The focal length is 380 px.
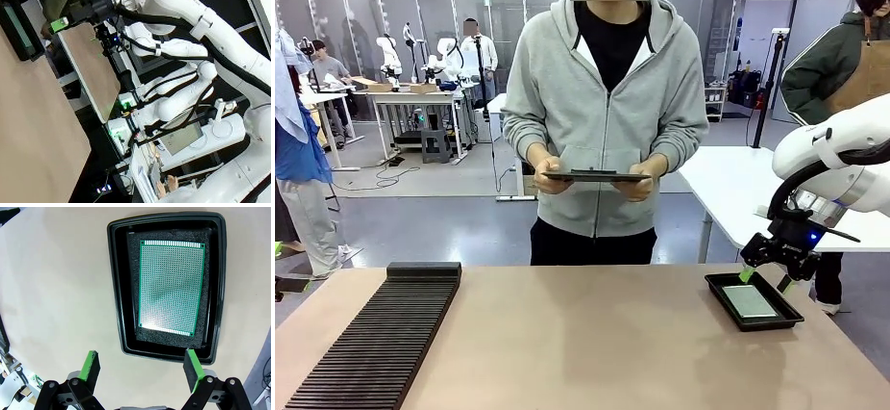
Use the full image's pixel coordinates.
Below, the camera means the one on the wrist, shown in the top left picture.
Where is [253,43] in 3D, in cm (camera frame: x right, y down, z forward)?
(160.6, -83.5, 496.4)

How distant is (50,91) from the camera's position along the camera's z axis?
0.996 metres

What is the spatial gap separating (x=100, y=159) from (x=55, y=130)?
4.133 ft

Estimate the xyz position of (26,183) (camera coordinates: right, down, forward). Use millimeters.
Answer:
(-196, 145, 644)

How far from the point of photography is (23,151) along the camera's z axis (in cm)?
68.9

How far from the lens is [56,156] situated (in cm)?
83.3

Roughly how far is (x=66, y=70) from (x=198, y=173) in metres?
3.489

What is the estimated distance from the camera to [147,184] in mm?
2350

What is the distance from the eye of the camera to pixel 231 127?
14.570 ft

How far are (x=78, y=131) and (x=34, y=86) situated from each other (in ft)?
0.768

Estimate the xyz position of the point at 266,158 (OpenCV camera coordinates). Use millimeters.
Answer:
(323, 134, 883)

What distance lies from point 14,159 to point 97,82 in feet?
5.403

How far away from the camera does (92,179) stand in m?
2.770

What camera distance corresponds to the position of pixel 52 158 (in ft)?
2.649

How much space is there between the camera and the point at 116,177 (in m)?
2.741

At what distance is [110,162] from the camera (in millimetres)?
2121
